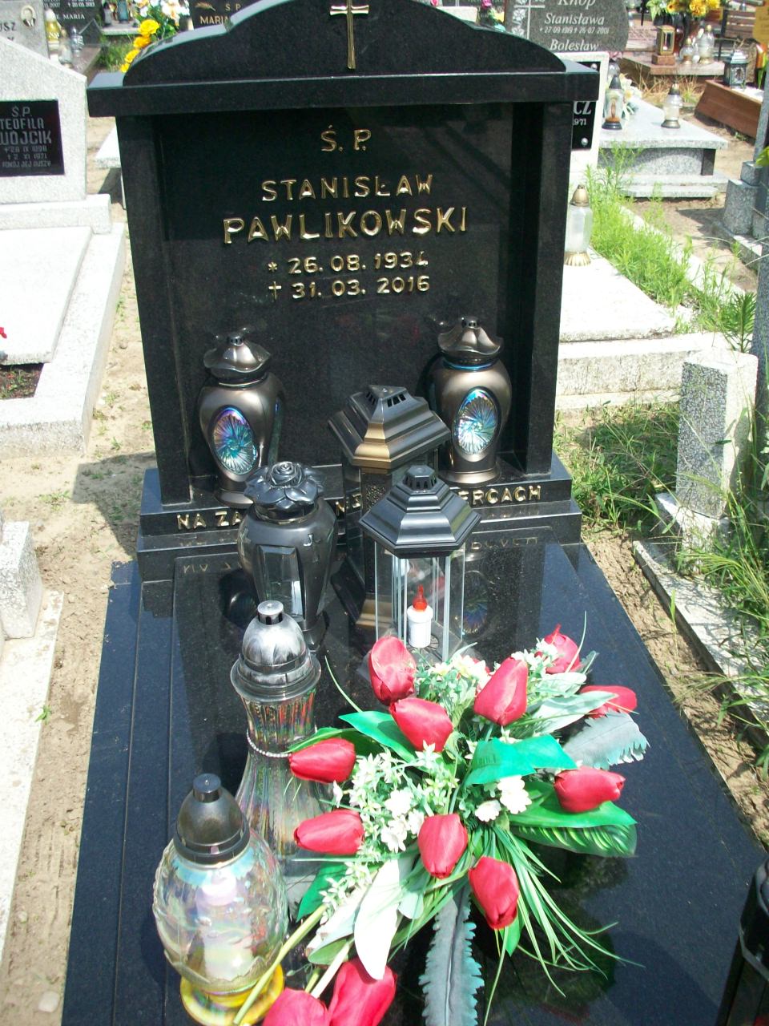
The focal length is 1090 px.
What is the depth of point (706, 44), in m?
9.215
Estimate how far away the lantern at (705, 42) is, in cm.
910.0
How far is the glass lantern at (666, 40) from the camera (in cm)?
950.5
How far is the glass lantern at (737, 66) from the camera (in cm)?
805.0
